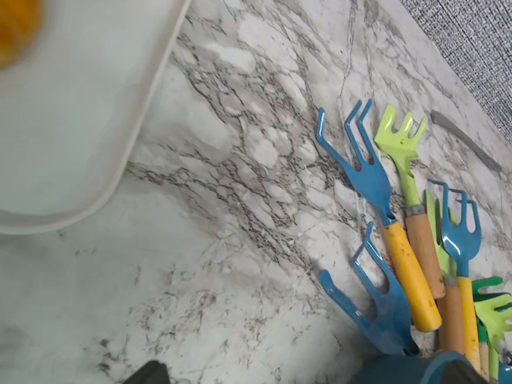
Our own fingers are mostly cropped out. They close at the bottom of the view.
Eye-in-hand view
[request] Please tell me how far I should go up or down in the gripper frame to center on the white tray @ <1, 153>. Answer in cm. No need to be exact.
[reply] Up: 5 cm.
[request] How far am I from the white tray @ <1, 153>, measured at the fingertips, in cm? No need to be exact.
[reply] Approximately 16 cm.
